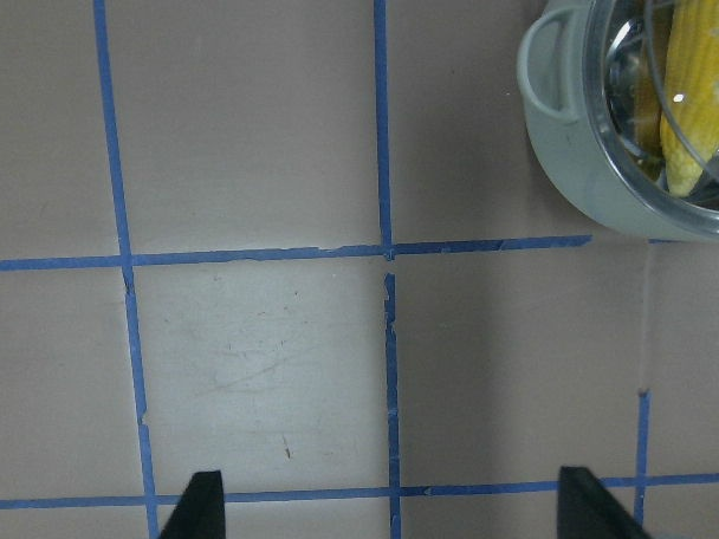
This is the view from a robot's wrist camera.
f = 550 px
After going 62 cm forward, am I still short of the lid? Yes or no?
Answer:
no
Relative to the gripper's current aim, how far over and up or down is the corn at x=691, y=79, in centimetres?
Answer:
23.4 cm to the right, then 17.8 cm up
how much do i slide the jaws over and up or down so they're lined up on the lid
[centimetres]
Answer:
22.7 cm to the right, then 21.1 cm up
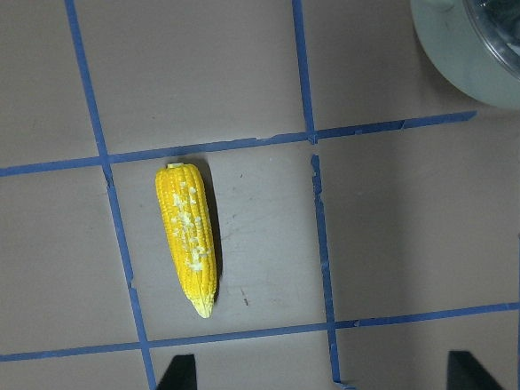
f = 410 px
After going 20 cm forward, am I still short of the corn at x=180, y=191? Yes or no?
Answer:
yes
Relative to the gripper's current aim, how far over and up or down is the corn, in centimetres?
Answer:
12.5 cm to the left, then 5.1 cm up
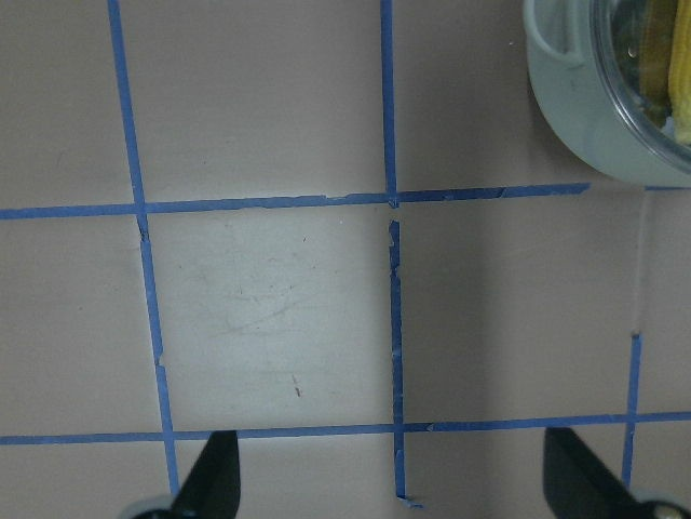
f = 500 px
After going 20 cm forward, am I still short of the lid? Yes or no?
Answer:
yes
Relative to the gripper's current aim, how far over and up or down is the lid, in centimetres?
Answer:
21.5 cm to the right, then 20.5 cm up
